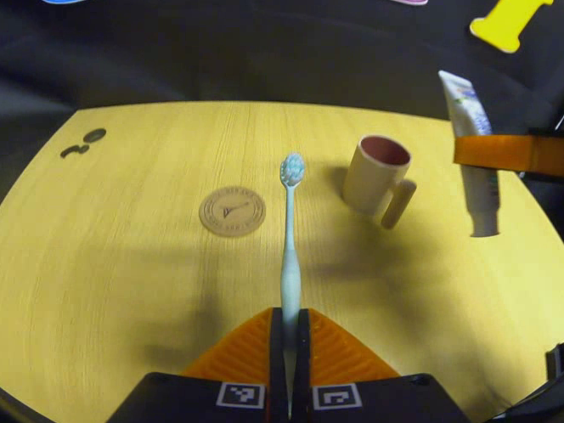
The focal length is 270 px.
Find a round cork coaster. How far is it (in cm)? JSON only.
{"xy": [231, 208], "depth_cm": 34.9}
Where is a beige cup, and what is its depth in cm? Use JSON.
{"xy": [375, 172], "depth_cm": 31.5}
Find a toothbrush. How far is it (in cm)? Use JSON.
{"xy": [291, 274], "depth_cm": 12.8}
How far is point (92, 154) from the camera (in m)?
0.407
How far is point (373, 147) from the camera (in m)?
0.358
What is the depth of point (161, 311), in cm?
23.5
